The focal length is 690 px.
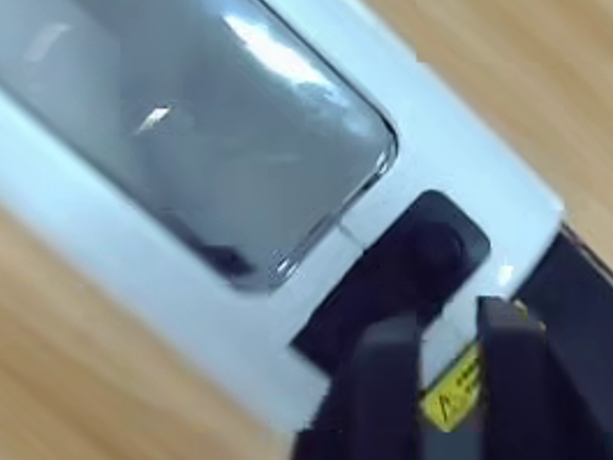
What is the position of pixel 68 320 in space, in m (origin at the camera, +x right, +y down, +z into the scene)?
(-0.120, 0.047, 0.375)

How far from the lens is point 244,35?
157 mm

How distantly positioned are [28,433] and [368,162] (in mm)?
293

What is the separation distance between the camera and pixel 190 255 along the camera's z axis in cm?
15.6

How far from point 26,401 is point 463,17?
30.2cm

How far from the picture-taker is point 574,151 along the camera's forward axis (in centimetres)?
36.9

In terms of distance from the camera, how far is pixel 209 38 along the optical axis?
0.516 feet

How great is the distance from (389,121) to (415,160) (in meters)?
0.010

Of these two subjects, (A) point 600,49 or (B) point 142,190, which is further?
(A) point 600,49

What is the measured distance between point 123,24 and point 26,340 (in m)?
0.261

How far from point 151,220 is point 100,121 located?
0.072 ft

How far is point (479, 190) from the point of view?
0.154 metres

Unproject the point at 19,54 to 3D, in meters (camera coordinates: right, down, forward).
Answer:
(-0.056, -0.034, 0.159)

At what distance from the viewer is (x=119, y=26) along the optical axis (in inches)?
6.22

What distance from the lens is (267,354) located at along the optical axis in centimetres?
15.6

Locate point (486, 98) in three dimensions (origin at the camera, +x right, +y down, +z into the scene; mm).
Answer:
(97, -71, 375)

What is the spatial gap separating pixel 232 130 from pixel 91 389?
258 millimetres

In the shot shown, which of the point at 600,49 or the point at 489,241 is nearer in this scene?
the point at 489,241

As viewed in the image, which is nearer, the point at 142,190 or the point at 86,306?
the point at 142,190

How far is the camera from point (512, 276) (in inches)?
5.95

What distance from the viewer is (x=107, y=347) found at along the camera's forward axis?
37.3 cm
